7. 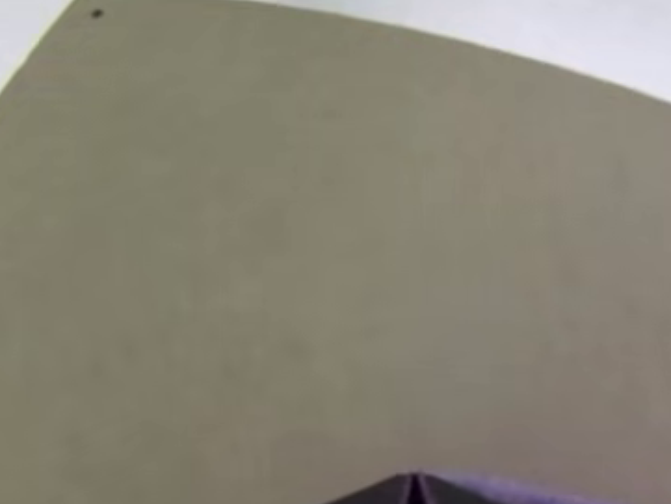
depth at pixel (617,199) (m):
0.27
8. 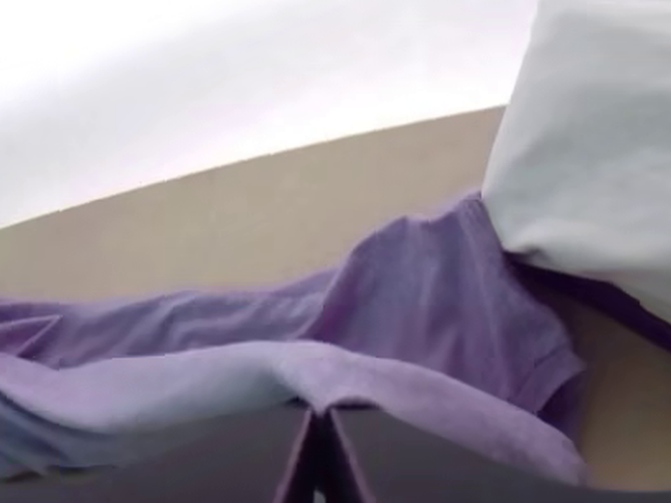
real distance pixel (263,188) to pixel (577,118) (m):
0.27
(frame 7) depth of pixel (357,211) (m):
0.26
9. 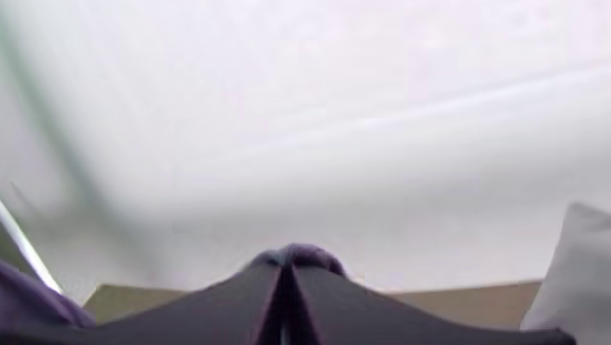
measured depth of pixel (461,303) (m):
0.47
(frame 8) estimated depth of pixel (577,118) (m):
0.24
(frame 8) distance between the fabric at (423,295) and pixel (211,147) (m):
0.33
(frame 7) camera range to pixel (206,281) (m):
0.24
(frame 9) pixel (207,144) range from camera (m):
0.58
